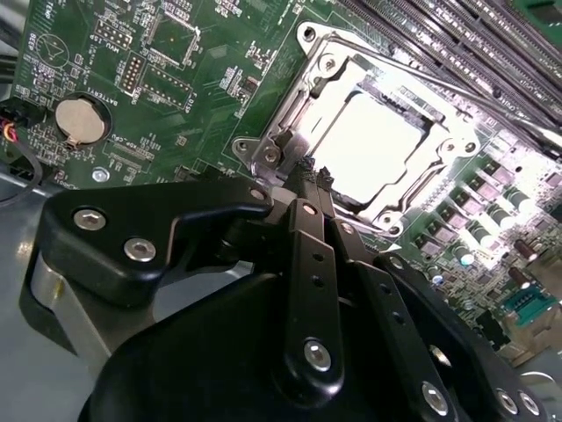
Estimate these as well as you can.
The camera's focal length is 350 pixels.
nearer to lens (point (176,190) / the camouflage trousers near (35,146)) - Camouflage trousers not visible
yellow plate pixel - Not found
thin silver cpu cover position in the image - (338,88)
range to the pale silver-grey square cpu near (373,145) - 15.6 cm
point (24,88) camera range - 14.5 cm
